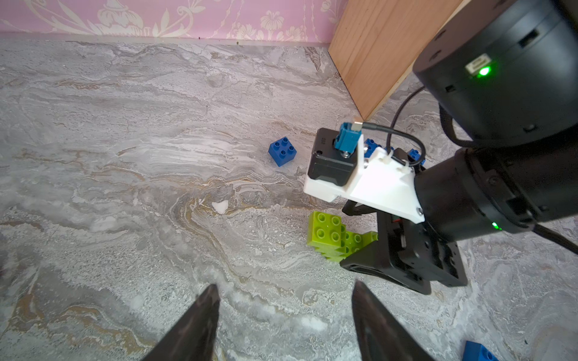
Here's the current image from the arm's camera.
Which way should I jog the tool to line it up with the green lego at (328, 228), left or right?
Right.
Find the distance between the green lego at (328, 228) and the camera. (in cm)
~21.9 centimeters.
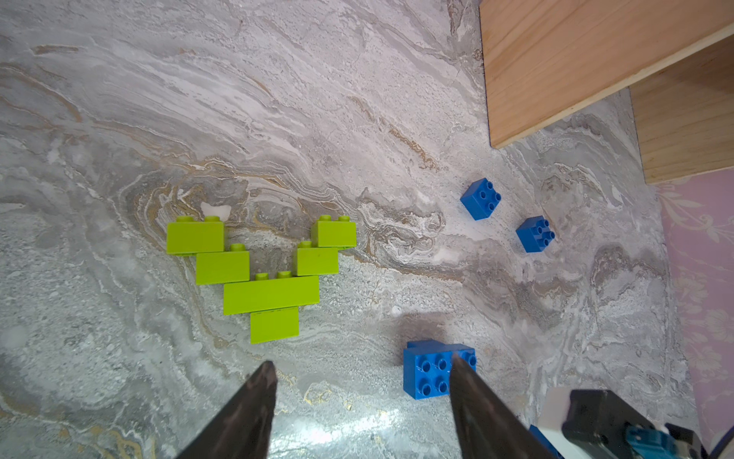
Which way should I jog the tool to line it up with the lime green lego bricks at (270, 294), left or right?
Left.
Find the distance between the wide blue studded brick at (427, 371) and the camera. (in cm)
~20.7 centimeters.
